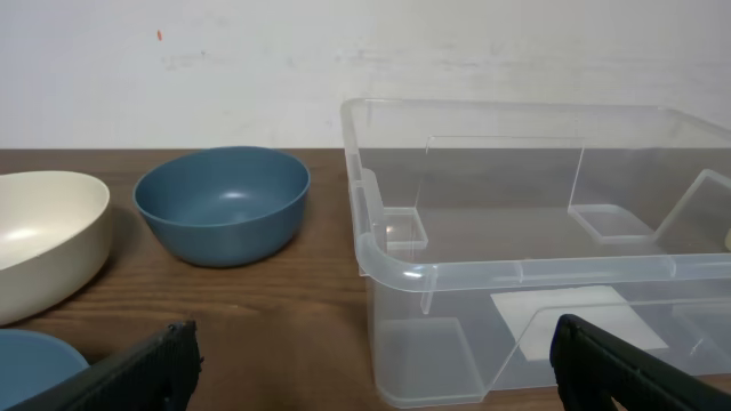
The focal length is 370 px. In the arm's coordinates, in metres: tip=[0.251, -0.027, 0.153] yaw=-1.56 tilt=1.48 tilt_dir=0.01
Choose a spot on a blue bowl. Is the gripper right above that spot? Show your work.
Blue bowl: at (219, 200)
Spot straight below the gripper: below the image
Error right in the image ~ -0.161 m
Error up in the image ~ 0.307 m
Image right, in the arm's axes = (cos(yaw), sin(yaw)) = (cos(-1.56), sin(-1.56)) = (0.011, -1.000)
Image up, in the arm's axes = (-sin(yaw), cos(yaw)) = (1.000, 0.011)
Move = error right * image right + error up * image up = -0.161 * (0.011, -1.000) + 0.307 * (1.000, 0.011) = (0.305, 0.164) m
New position = tip + move = (0.251, -0.027) + (0.305, 0.164) = (0.556, 0.137) m
Distance to move = sqrt(0.305**2 + 0.164**2) = 0.346 m
Lined up (within 0.02 m)? 0.346 >= 0.02, so no
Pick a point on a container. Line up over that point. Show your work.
Container: at (541, 211)
Spot straight below the gripper: below the image
Error right in the image ~ 0.231 m
Error up in the image ~ 0.331 m
Image right, in the arm's axes = (cos(yaw), sin(yaw)) = (cos(-1.56), sin(-1.56)) = (0.011, -1.000)
Image up, in the arm's axes = (-sin(yaw), cos(yaw)) = (1.000, 0.011)
Move = error right * image right + error up * image up = 0.231 * (0.011, -1.000) + 0.331 * (1.000, 0.011) = (0.334, -0.227) m
New position = tip + move = (0.251, -0.027) + (0.334, -0.227) = (0.585, -0.254) m
Distance to move = sqrt(0.334**2 + (-0.227)**2) = 0.404 m
Lined up before moving (within 0.02 m)? 0.404 >= 0.02, so no
